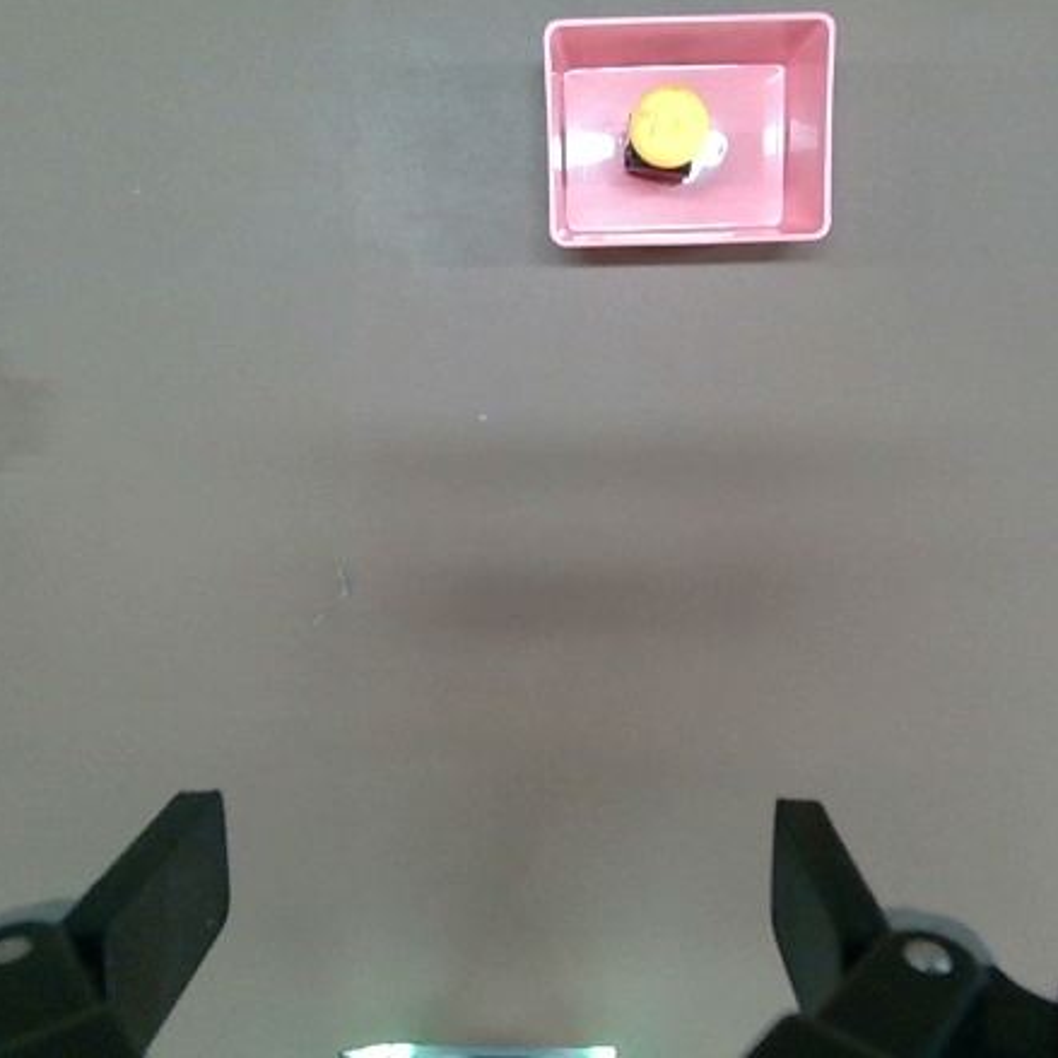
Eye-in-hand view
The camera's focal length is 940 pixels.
(1) Edge to edge, how wide is the yellow button @ (668,124)? Use a full sentence.
Solution: From the image, the width of the yellow button @ (668,124) is estimated at 3.9 centimetres.
(2) Can you tell me whether the yellow button @ (668,124) or the pink tray @ (760,68) is closer to the camera? Use a full sentence.
Solution: Of the yellow button @ (668,124) and the pink tray @ (760,68), the camera is closer to the yellow button.
